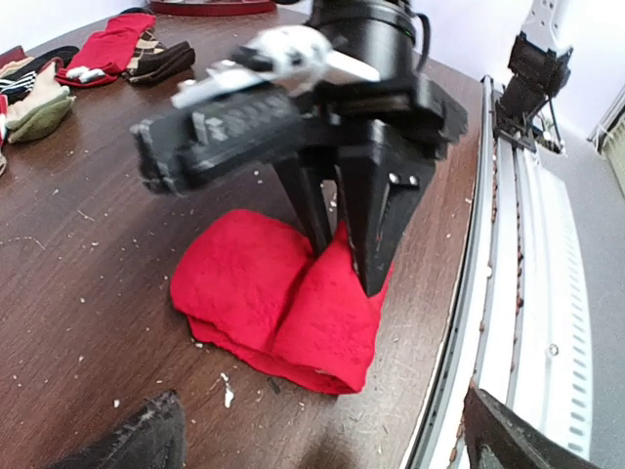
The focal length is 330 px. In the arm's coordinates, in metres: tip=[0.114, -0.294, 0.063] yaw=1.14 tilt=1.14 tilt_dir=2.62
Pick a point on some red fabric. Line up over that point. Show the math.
Red fabric: at (294, 315)
Spot straight below the gripper: (302, 432)
Gap right in the image ≈ -0.009 m
Gap up in the image ≈ 0.049 m
Image right, in the arm's axes = (cos(yaw), sin(yaw)) = (cos(1.14), sin(1.14)) = (0.418, 0.909)
Image up, in the arm's axes = (-sin(yaw), cos(yaw)) = (-0.909, 0.418)
Move = gap right * image right + gap up * image up = -0.009 * (0.418, 0.909) + 0.049 * (-0.909, 0.418) = (-0.048, 0.012) m
Goal = tip + move = (0.114, -0.294) + (-0.048, 0.012) = (0.066, -0.282) m
Distance to move = sqrt((-0.048)^2 + 0.012^2) = 0.049 m
Lined up before the move (within 0.02 m)? 0.049 >= 0.02, so no
